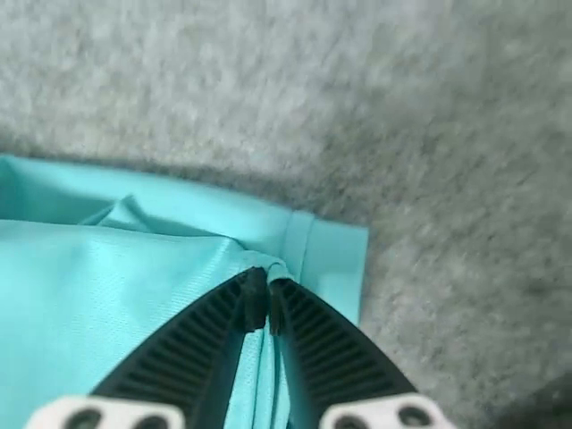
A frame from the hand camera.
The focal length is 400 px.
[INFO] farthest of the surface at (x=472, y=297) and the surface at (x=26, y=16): surface at (x=472, y=297)
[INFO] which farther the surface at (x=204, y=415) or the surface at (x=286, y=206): surface at (x=286, y=206)
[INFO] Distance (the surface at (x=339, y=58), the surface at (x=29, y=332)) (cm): 15.0
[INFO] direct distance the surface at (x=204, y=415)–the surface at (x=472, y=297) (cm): 12.4
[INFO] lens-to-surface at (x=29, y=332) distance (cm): 14.9
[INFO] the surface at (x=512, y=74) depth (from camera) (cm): 14.2
